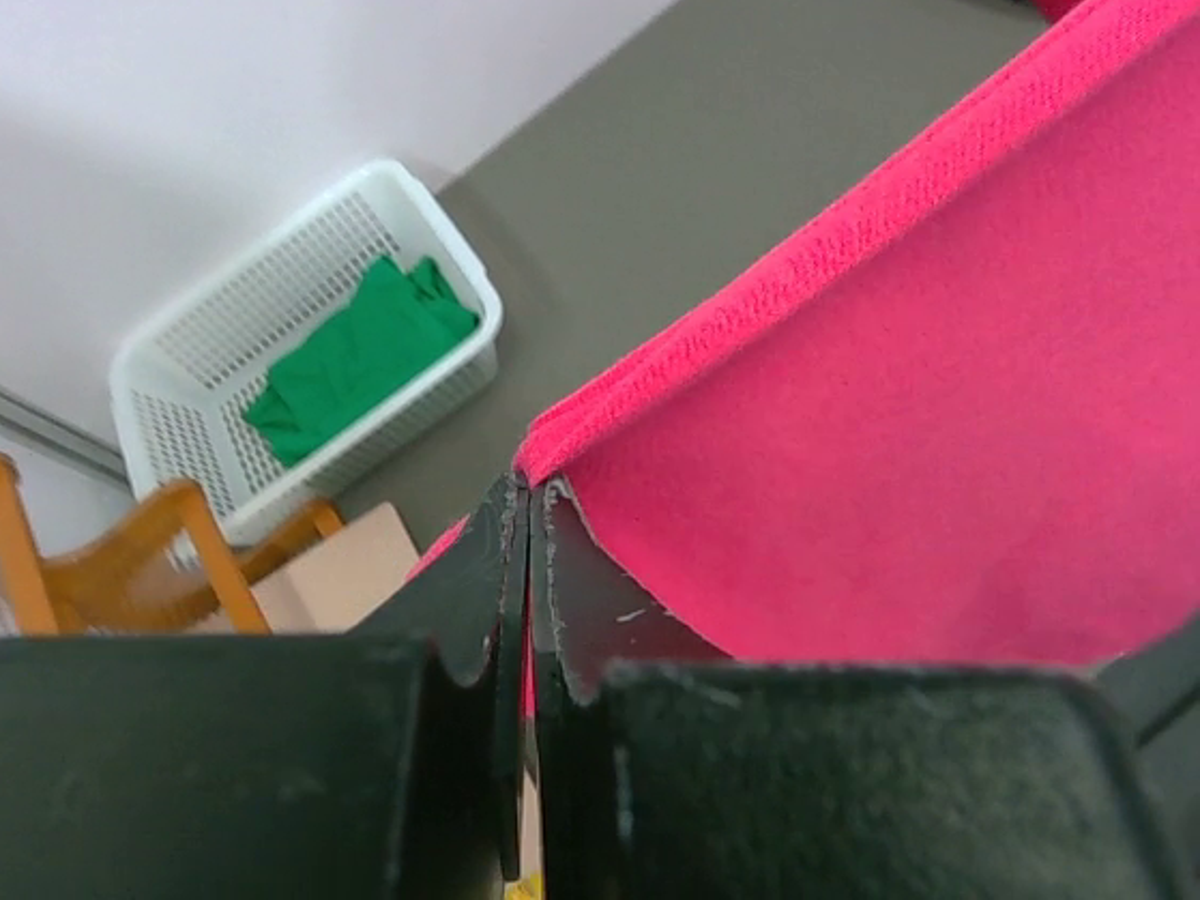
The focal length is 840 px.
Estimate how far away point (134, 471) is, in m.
0.731
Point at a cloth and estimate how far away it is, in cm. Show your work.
Location: (400, 321)
Endpoints: (257, 430), (445, 280)
Size in pixels = sqrt((445 - 257)^2 + (430 - 280)^2) = 241 px
True size ≈ 23.6 cm
Distance = focal length * true size / size in pixels = 840 * 23.6 / 241 = 82.3 cm
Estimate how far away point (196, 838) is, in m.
0.030
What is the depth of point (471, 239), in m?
0.853
